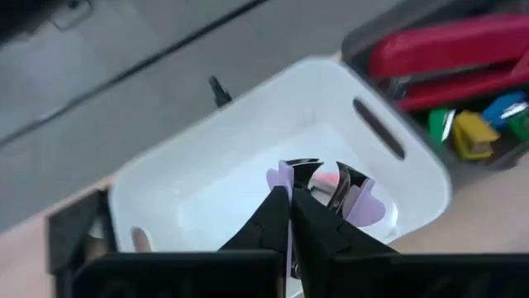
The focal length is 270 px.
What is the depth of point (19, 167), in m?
1.59
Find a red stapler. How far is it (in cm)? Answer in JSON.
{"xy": [447, 62], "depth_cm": 20.7}
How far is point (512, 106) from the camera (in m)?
0.21
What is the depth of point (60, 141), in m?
1.61
